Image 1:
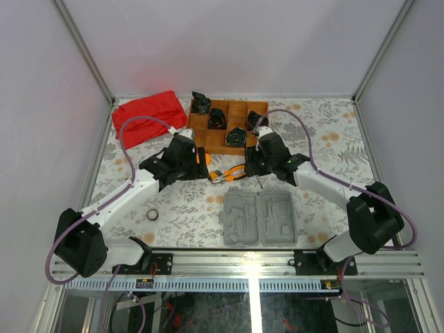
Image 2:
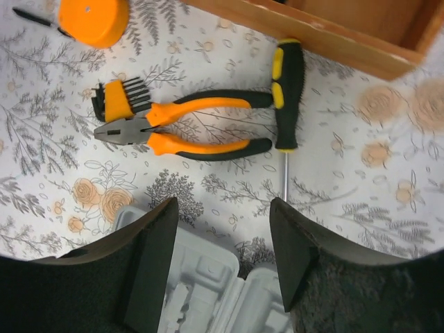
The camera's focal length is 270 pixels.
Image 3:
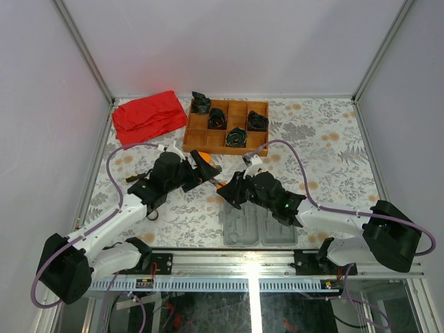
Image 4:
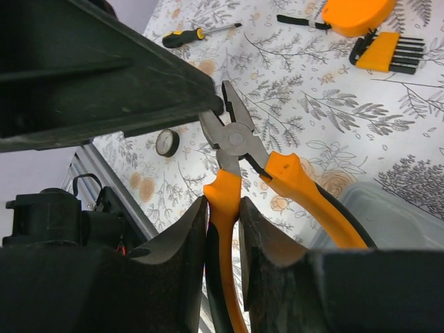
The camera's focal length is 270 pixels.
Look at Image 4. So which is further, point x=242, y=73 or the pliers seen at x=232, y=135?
Point x=242, y=73
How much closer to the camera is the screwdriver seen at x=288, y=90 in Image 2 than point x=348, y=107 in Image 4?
5.5 centimeters
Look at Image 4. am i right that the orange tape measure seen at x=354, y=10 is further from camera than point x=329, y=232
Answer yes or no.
Yes
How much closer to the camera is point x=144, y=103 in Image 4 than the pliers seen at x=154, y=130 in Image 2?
14.0 centimeters
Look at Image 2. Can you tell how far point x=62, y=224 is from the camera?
About 29.0 centimeters
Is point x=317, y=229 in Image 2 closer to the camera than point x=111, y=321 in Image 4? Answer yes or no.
No
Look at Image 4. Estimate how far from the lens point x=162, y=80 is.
About 10.4 centimeters
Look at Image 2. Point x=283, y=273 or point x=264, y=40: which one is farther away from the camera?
Point x=264, y=40
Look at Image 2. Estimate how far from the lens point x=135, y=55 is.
About 24.9 centimeters
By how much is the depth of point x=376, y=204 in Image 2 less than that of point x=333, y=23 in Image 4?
4.9 centimeters
